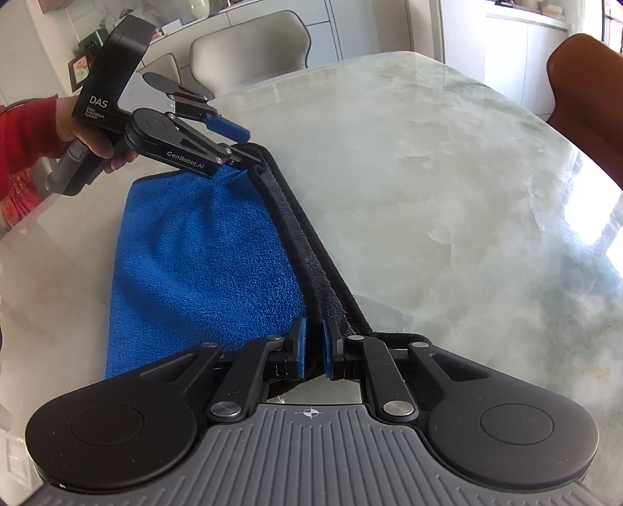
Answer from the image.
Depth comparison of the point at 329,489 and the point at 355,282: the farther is the point at 355,282.
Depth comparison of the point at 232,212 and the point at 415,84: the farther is the point at 415,84.
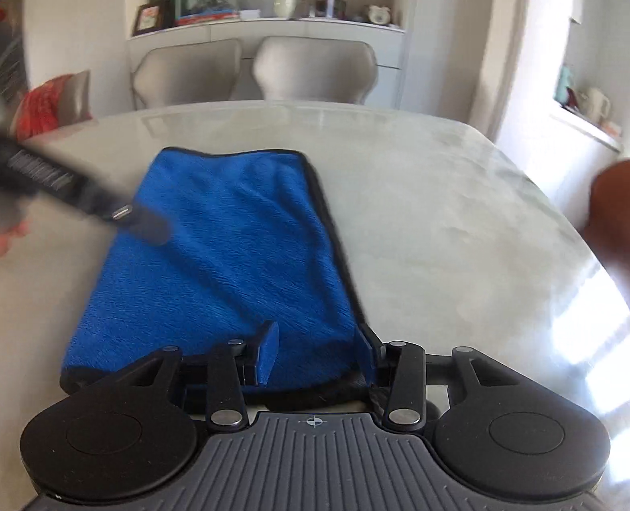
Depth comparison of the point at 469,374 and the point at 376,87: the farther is the point at 376,87.
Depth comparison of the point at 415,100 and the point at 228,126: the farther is the point at 415,100.
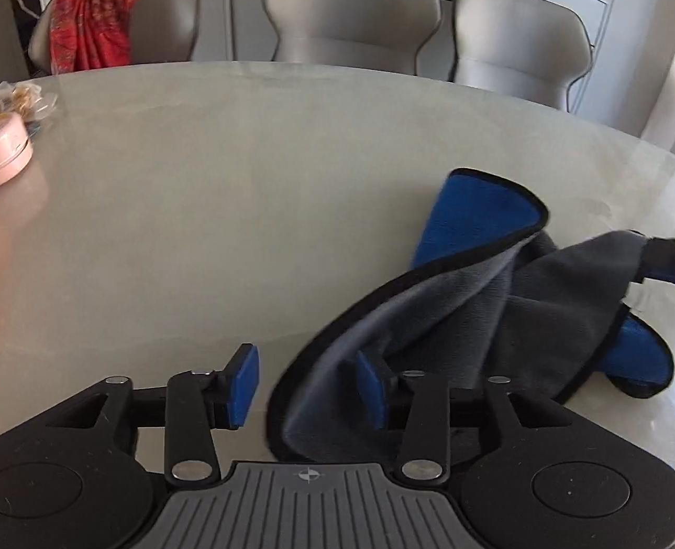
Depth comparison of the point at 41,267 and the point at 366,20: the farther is the point at 366,20.
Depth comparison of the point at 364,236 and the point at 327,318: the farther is the point at 364,236.
